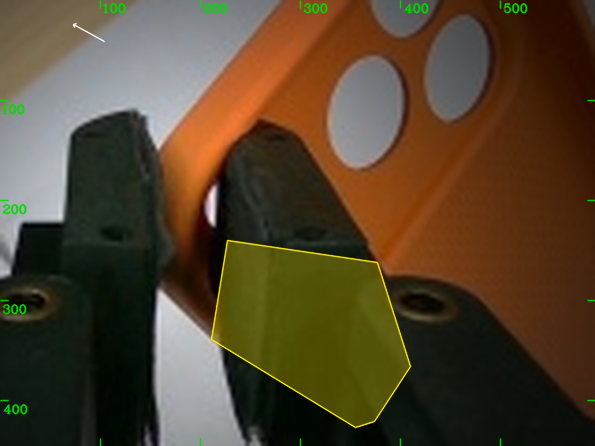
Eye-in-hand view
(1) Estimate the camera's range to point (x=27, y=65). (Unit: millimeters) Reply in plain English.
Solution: Point (x=27, y=65) has a depth from the camera of 414 mm.
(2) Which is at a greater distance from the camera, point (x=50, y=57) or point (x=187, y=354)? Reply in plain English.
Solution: From the camera's viewpoint, the farther of point (x=50, y=57) and point (x=187, y=354) is point (x=50, y=57).
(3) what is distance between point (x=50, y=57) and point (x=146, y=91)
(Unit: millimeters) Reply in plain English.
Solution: Measured point to point, point (x=50, y=57) and point (x=146, y=91) are 76 mm apart.
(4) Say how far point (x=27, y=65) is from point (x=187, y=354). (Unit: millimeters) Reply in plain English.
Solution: A string stretched from point (x=27, y=65) to point (x=187, y=354) would measure 195 mm.
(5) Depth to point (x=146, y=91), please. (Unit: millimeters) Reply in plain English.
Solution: From the lens, point (x=146, y=91) is about 378 mm away.
